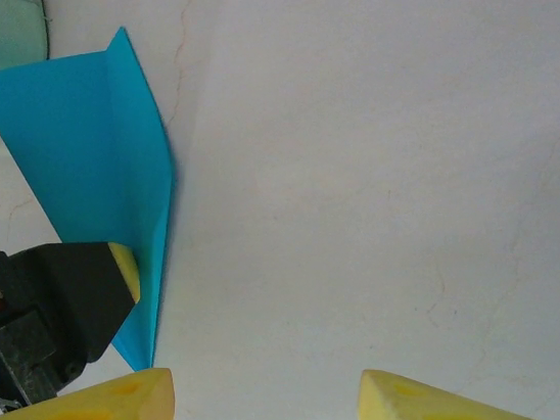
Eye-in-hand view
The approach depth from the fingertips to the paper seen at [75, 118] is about 16 cm.
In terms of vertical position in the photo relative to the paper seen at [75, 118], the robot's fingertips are further down.
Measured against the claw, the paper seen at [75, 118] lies left.
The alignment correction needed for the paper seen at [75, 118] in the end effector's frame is 11 cm left and 4 cm up.
